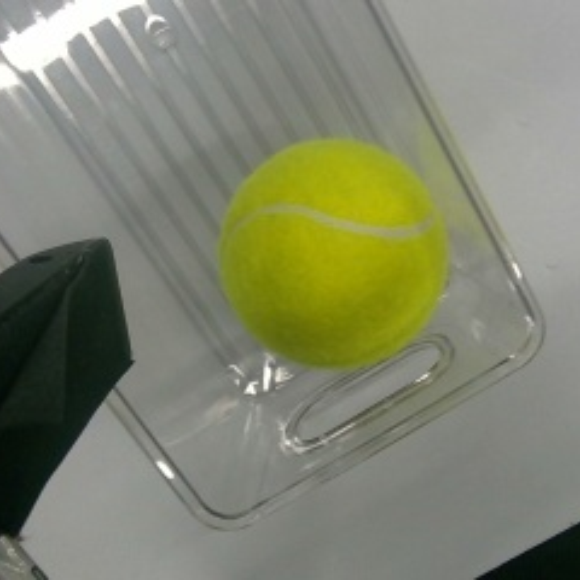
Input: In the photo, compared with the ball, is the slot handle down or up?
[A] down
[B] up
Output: A
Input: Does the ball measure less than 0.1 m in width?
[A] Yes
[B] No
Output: A
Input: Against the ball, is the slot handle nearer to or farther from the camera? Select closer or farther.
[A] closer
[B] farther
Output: B
